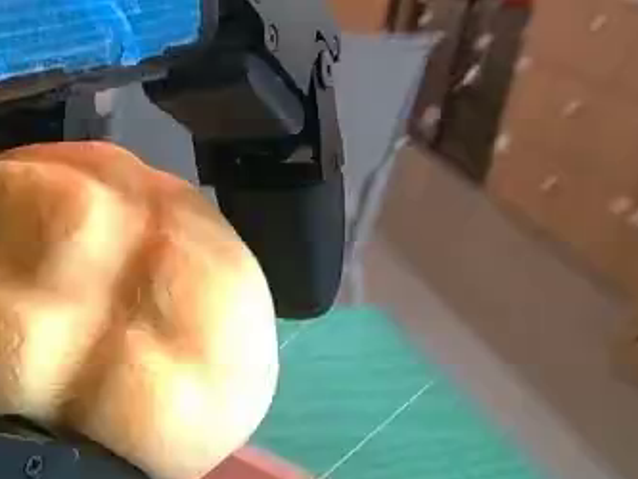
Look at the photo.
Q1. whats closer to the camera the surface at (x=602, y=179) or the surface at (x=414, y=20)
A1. The surface at (x=602, y=179)

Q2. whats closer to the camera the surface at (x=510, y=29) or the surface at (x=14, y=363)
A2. The surface at (x=14, y=363)

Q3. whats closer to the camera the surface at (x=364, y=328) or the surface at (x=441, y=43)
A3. The surface at (x=364, y=328)

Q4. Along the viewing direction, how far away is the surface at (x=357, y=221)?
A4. 1.3 m

